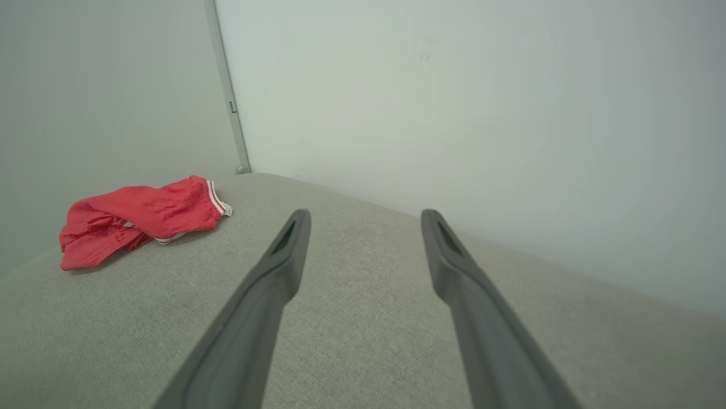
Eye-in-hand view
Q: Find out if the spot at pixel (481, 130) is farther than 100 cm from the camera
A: no
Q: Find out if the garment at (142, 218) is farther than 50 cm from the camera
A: no
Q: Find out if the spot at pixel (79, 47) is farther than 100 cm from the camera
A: no
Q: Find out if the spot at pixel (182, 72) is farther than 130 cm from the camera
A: no
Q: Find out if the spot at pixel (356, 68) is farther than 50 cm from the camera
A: yes
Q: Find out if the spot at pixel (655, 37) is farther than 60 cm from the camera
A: no
